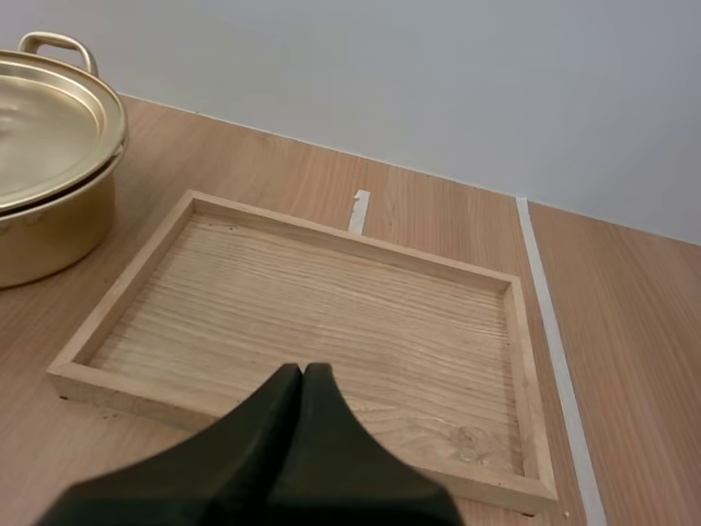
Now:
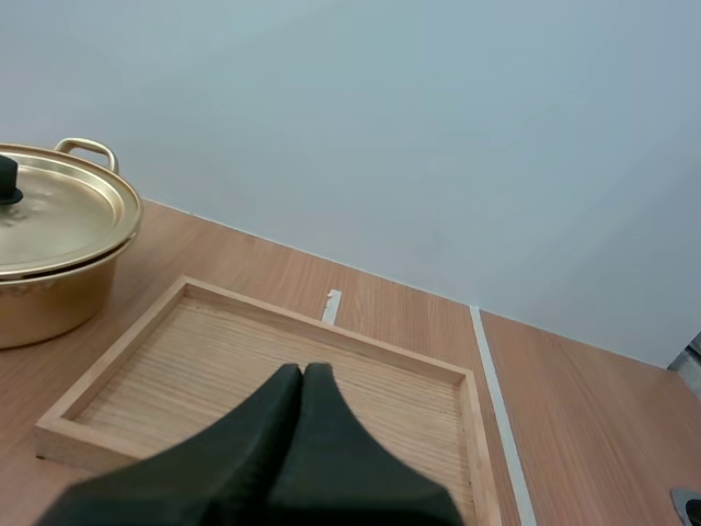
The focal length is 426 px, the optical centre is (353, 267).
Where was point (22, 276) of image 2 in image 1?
[1, 213]
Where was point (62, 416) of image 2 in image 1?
[74, 361]
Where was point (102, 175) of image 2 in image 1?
[75, 77]
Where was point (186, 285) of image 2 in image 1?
[194, 201]
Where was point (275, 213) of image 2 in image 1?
[289, 104]
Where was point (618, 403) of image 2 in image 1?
[684, 301]
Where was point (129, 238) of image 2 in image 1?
[116, 154]
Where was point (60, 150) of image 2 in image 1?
[23, 49]
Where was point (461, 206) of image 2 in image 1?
[509, 78]
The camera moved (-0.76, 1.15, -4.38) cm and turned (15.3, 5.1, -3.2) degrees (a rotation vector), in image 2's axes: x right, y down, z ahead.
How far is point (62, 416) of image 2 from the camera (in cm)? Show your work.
Same point in image 1: (74, 361)
Lens distortion: small
With the camera's turn undone = (74, 361) rotated by (-15.3, -5.1, 3.2) degrees = (-26, 482)
Parallax in x = -26 − 62 = -88 px
Pixels from centre = -26 − 353 = -379 px
Depth = (focal length × move right − pixels from centre × move ahead) / parallax = (426 × (-0.76) − (-379) × (-4.38)) / (-88) = (-323.76 − 1660.02) / (-88) = -1983.78 / (-88) = 22.5 cm
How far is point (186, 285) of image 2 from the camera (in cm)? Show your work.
Same point in image 1: (194, 201)
Lens distortion: small
With the camera's turn undone = (194, 201) rotated by (-15.3, -5.1, 3.2) degrees = (151, 305)
Parallax in x = 151 − 186 = -35 px
Pixels from centre = 151 − 353 = -202 px
Depth = (focal length × move right − pixels from centre × move ahead) / parallax = (426 × (-0.76) − (-202) × (-4.38)) / (-35) = (-323.76 − 884.76) / (-35) = -1208.52 / (-35) = 34.5 cm
